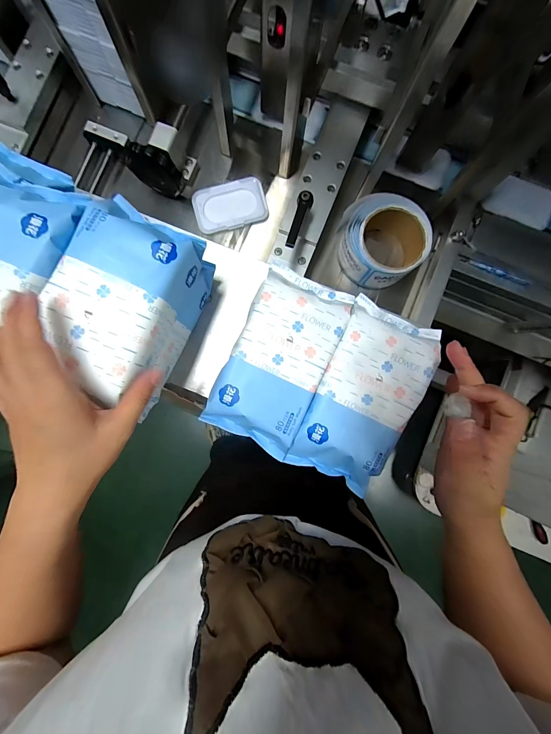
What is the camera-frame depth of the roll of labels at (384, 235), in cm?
39.6
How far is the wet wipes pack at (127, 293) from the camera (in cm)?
30.2
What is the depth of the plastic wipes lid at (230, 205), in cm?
42.6
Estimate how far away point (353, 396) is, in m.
0.305
